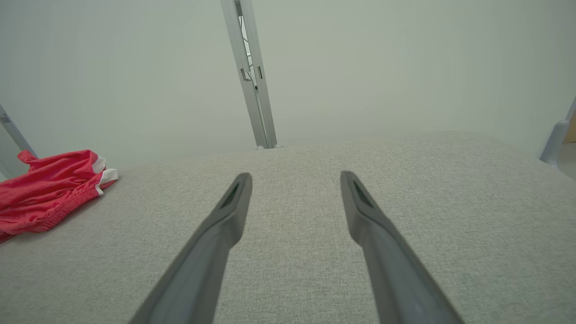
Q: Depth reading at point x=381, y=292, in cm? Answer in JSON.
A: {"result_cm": 6.4}
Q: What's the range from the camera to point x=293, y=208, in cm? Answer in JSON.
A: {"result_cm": 29.2}
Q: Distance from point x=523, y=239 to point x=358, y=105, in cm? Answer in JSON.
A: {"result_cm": 55.4}
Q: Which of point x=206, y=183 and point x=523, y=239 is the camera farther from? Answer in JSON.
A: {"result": "point x=206, y=183"}
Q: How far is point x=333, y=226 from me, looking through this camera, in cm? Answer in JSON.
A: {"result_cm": 26.0}
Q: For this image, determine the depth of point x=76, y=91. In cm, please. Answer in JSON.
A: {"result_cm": 74.2}
